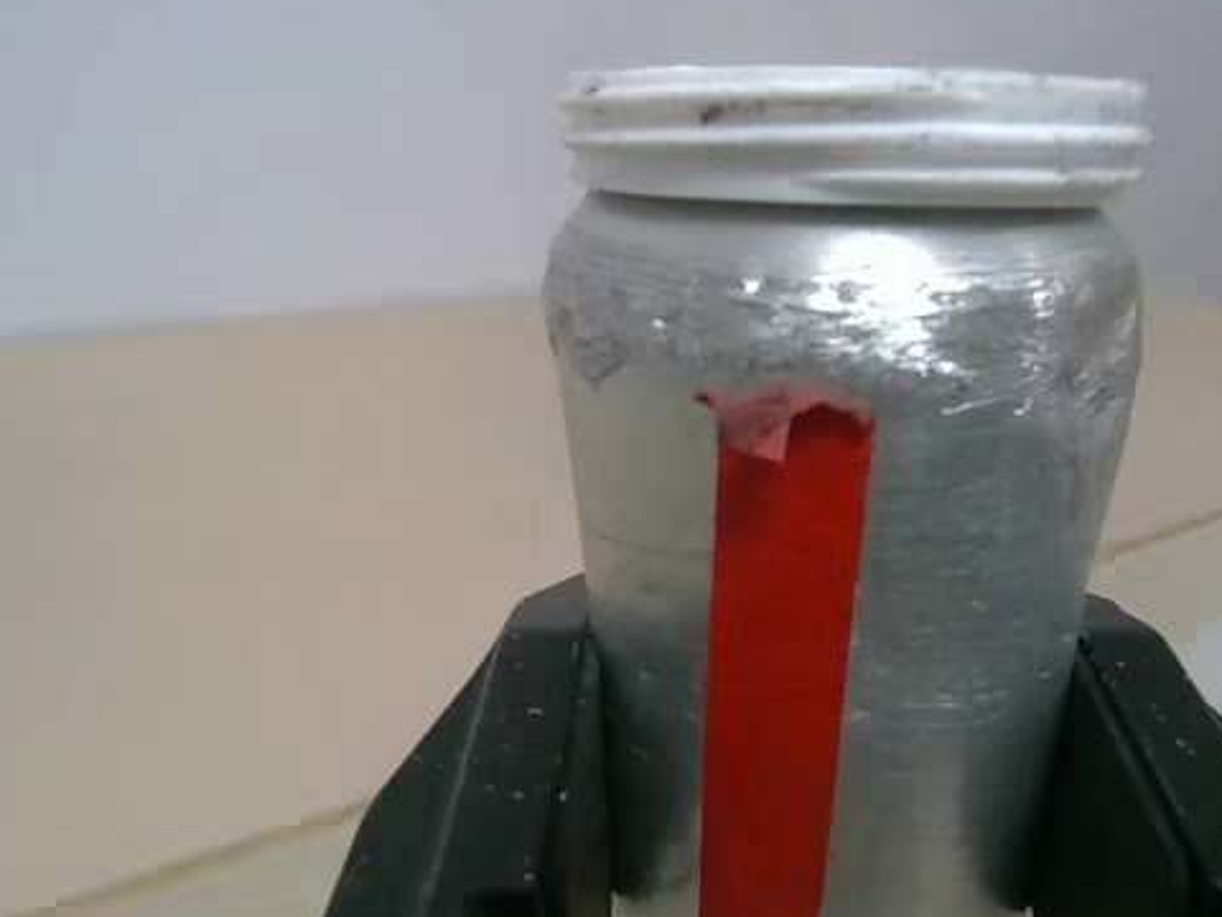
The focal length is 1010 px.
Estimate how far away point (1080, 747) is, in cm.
7.3
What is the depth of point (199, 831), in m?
0.189
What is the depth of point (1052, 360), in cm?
6.2
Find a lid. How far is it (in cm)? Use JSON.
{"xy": [966, 138], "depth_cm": 5.9}
